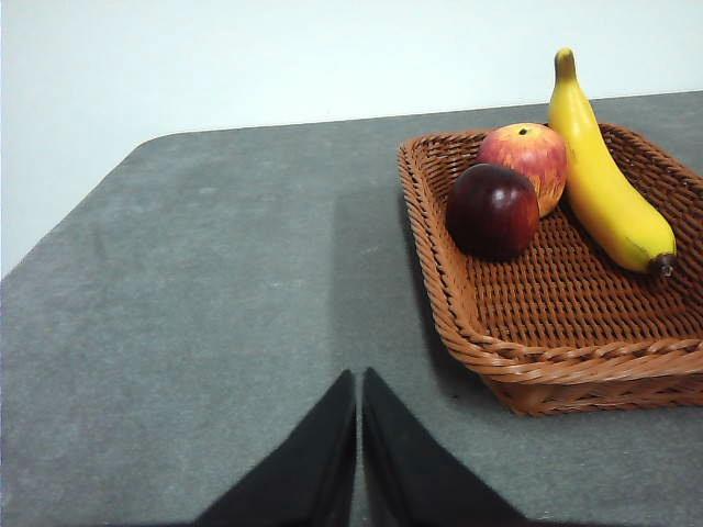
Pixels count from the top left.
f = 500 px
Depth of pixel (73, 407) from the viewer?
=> 28.0 cm
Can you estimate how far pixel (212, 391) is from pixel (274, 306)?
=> 8.0 cm
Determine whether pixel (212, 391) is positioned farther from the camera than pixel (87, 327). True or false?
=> false
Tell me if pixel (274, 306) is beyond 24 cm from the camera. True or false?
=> true
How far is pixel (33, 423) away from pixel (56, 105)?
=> 54.5 cm
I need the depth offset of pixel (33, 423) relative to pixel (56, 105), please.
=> -39.6 cm
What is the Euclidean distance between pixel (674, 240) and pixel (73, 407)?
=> 38.5 cm
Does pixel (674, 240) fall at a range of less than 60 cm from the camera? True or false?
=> true
